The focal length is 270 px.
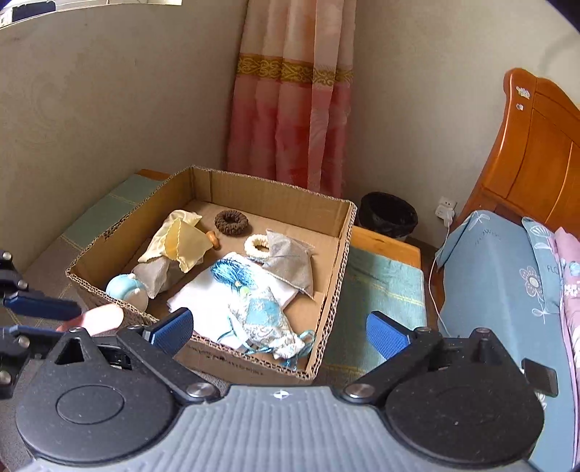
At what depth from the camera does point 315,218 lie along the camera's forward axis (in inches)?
15.05

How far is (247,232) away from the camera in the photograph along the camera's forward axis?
0.379 m

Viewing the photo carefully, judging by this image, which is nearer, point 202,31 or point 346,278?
point 346,278

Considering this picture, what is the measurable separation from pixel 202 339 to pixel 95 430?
0.501ft

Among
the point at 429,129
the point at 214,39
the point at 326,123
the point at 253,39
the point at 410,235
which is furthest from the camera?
the point at 410,235

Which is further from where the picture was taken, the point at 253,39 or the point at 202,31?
the point at 253,39

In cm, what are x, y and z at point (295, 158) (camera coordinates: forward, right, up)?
(79.8, 4.2, 27.9)

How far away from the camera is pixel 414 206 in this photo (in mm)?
1146

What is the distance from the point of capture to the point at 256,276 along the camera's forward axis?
302mm

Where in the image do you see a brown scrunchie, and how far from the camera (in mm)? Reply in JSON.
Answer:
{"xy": [231, 221], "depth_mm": 386}

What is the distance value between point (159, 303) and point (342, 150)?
83.2cm

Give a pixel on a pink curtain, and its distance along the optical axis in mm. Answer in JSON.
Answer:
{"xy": [290, 109], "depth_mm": 700}

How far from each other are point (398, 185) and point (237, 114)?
0.772m

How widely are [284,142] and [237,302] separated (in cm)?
63.4

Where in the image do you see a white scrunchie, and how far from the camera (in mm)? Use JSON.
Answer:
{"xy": [252, 245], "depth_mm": 339}

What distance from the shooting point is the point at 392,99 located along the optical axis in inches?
35.36

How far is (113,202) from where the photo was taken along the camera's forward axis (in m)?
0.412

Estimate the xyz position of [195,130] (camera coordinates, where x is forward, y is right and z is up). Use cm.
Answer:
(64.6, -23.0, 31.8)

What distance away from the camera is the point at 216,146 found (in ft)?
2.577

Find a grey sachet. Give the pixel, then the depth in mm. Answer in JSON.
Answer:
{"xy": [290, 261], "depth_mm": 296}

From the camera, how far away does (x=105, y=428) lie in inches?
1.44

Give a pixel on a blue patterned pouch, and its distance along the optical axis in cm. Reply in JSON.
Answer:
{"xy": [266, 316], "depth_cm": 24.5}

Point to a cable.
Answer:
(429, 282)
